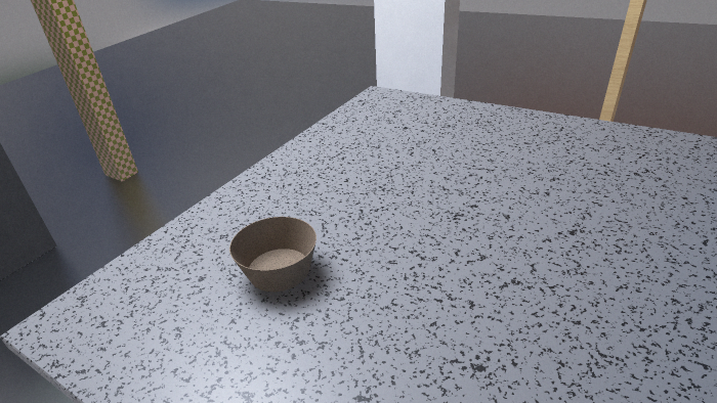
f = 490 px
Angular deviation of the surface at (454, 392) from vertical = 90°
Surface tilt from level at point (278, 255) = 1°
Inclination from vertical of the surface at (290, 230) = 17°
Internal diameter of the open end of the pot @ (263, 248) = 5.3 inches
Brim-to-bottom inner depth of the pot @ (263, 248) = 2.2 inches
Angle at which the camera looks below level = 33°
